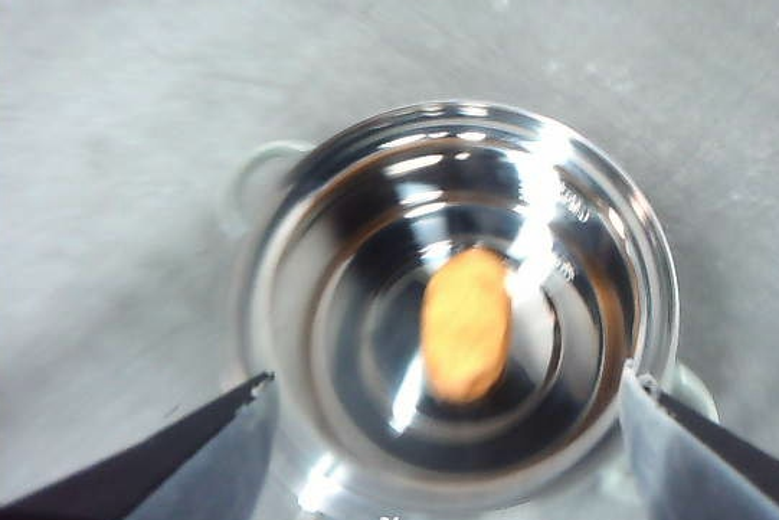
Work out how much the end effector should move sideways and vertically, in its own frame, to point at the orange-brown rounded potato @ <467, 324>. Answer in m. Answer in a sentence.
The in-plane displacement from the gripper axis to the orange-brown rounded potato @ <467, 324> amounts to 0.004m right and 0.097m down.
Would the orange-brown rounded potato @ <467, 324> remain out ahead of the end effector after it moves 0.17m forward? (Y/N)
Y
